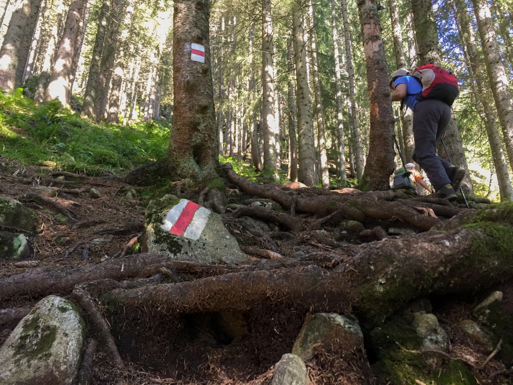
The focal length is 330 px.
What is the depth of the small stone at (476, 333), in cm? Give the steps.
Edges: (462, 320), (493, 348)
Physical size ~ 20.7 cm
Apparent size = sqrt((493 - 462)**2 + (348 - 320)**2) = 42 px
Distance = focal length * physical size / apparent size = 330 * 20.7 / 42 = 162.6 cm
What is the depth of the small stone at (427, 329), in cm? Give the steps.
Edges: (422, 311), (438, 350)
Physical size ~ 21.3 cm
Apparent size = sqrt((438 - 422)**2 + (350 - 311)**2) = 42 px
Distance = focal length * physical size / apparent size = 330 * 21.3 / 42 = 167.4 cm
